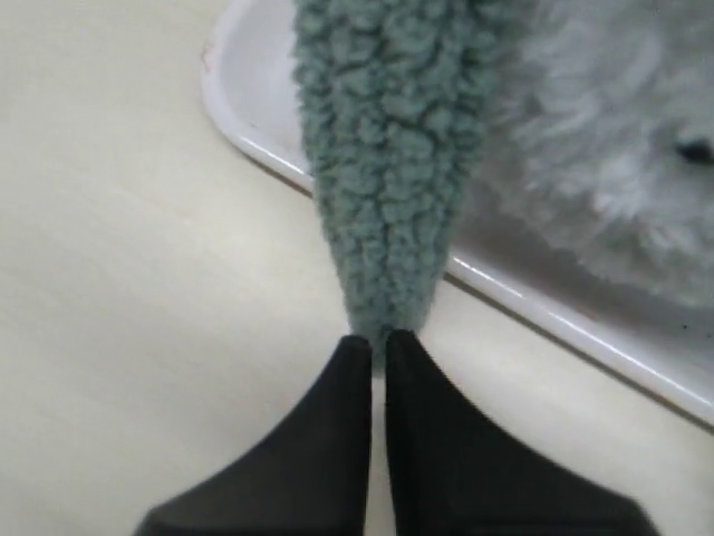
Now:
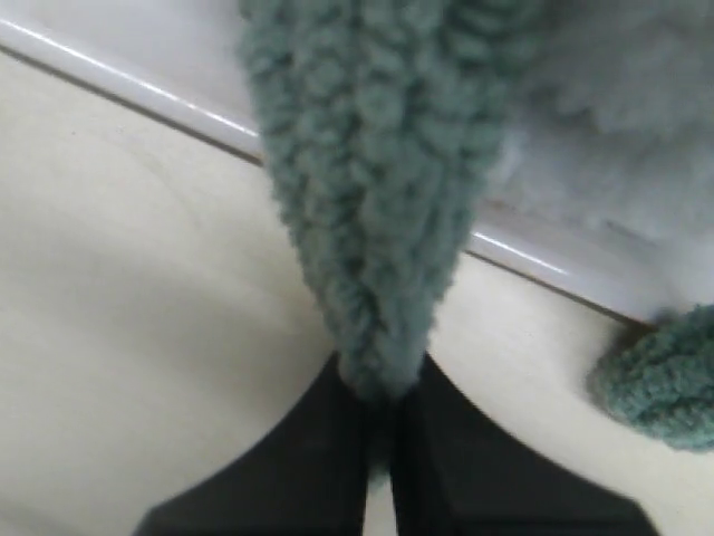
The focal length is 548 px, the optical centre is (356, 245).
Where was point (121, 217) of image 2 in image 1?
hidden
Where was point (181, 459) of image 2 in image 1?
out of view
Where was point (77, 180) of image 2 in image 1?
hidden
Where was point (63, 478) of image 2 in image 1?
out of view
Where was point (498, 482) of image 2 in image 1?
on the gripper
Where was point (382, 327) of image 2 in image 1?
moved
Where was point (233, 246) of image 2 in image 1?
hidden
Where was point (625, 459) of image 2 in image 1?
out of view
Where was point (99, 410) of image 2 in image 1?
out of view
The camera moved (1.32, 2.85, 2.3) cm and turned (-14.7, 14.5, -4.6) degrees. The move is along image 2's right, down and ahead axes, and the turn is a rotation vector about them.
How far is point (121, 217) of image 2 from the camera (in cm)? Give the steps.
Match in image 1: hidden, so can't triangulate
Depth by eye ≈ 13.3 cm
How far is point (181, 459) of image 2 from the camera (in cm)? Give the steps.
Match in image 1: out of view, so can't triangulate
Depth by eye ≈ 13.8 cm
